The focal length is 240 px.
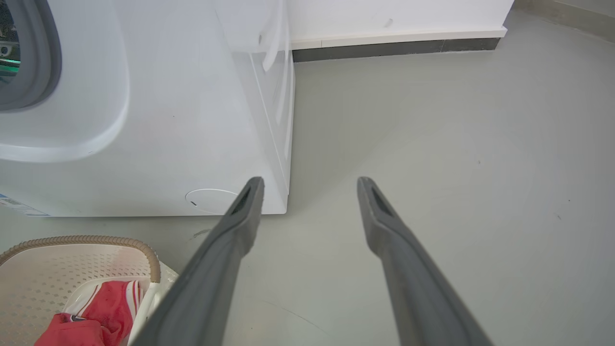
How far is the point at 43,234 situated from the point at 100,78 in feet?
1.765

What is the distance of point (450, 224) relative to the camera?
462 millimetres

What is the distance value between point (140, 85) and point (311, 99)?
1.749 feet

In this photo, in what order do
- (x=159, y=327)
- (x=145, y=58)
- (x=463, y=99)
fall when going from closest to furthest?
(x=159, y=327) < (x=145, y=58) < (x=463, y=99)

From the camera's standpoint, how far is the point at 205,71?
210mm

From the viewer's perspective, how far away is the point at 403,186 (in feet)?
1.696

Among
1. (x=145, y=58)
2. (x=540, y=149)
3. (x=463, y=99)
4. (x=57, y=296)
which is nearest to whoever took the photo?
(x=145, y=58)

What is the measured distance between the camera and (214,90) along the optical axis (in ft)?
0.746

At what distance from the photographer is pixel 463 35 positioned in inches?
28.08

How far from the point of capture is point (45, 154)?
324 mm

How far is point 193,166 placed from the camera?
1.085ft

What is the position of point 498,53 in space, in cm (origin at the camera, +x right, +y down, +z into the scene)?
(63.6, -38.7, 75.3)

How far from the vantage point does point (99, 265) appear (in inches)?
15.53

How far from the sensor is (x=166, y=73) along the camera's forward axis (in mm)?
211

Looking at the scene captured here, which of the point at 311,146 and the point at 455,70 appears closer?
the point at 311,146

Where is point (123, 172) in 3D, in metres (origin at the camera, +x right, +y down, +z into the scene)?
(-0.272, 0.004, 0.345)

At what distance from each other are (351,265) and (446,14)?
76.0cm

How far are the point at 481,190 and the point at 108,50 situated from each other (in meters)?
0.647

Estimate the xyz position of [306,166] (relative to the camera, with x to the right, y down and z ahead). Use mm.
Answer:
(2, -10, 569)

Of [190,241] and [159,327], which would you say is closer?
[159,327]

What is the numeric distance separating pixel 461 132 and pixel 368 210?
0.624 meters

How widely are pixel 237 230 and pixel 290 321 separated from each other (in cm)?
39.0

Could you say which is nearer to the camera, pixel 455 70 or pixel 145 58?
pixel 145 58
